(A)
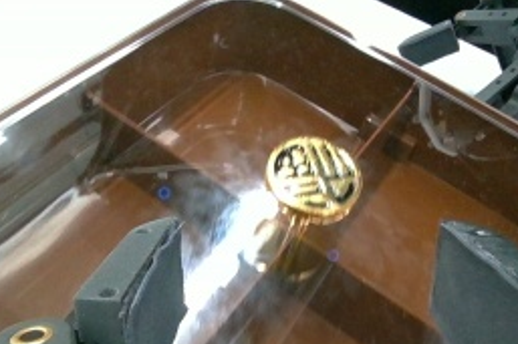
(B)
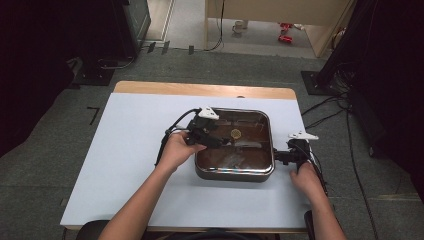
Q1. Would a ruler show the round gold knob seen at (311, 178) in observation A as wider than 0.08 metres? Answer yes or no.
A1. No

